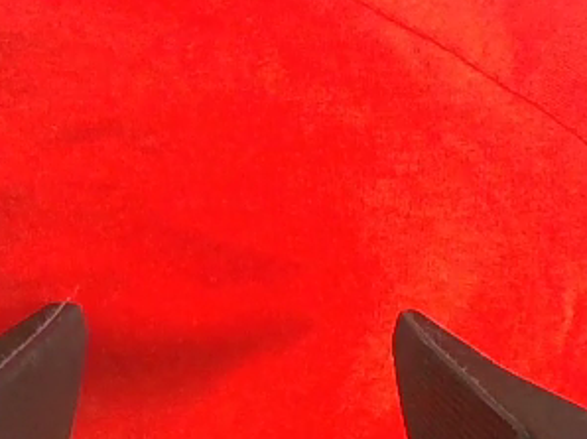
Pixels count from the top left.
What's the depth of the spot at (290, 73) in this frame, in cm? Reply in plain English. Along the camera's viewing axis, the spot at (290, 73) is 15.3 cm out.
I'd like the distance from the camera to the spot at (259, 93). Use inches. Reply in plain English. The spot at (259, 93) appears at a camera distance of 6.0 in.
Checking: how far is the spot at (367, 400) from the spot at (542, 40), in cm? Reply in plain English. In the real scene, the spot at (367, 400) and the spot at (542, 40) are separated by 8.8 cm, point to point.
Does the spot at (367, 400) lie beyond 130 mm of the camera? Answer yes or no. yes
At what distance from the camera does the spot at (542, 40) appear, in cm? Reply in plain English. Along the camera's viewing axis, the spot at (542, 40) is 16.6 cm out.
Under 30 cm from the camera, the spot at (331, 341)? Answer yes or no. yes
